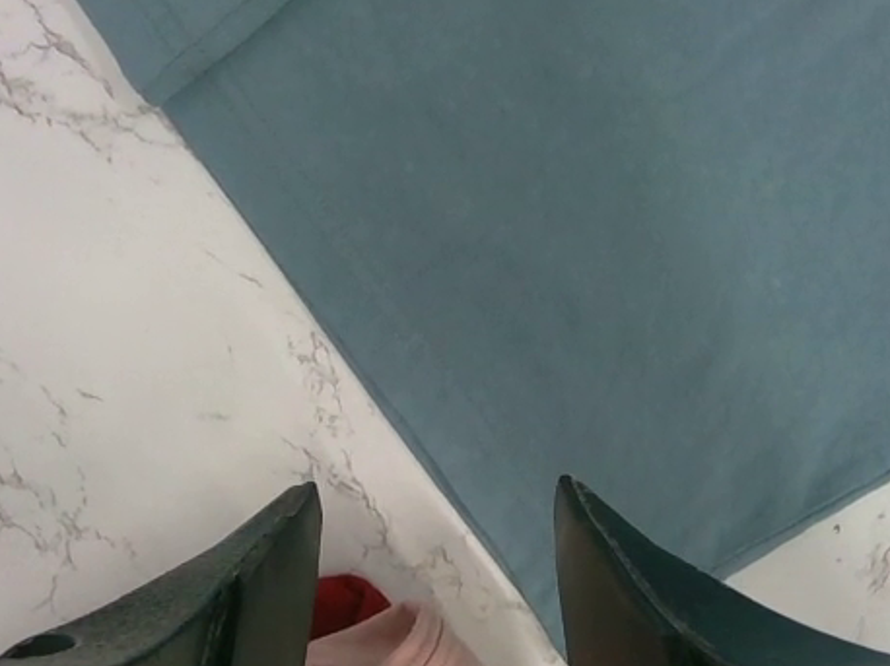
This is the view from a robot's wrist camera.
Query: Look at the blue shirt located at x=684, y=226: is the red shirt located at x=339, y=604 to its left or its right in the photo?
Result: left
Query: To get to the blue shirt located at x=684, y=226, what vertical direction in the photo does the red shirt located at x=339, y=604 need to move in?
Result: up
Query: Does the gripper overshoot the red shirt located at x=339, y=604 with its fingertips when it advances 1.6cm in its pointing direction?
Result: nope
